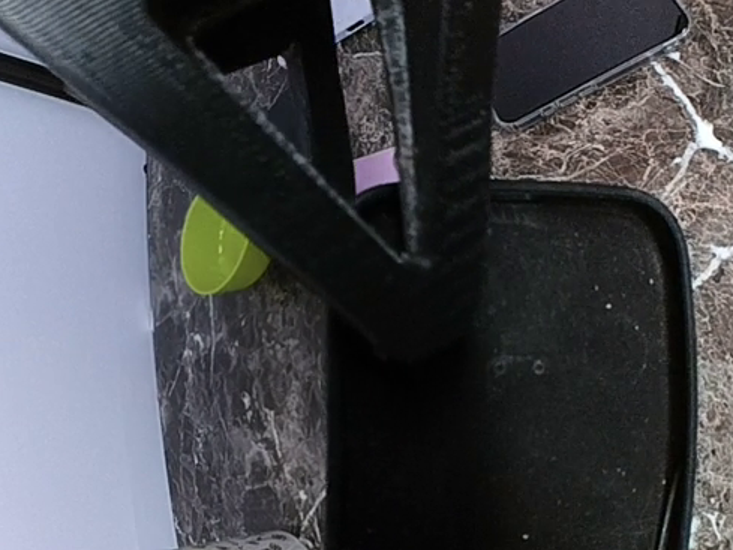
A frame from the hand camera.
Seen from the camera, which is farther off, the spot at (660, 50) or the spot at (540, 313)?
the spot at (660, 50)
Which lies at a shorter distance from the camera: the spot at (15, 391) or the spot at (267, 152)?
the spot at (267, 152)
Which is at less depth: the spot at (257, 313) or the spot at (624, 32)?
the spot at (624, 32)
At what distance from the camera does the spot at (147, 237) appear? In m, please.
0.689 m
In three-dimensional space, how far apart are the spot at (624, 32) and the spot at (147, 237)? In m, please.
0.638 m
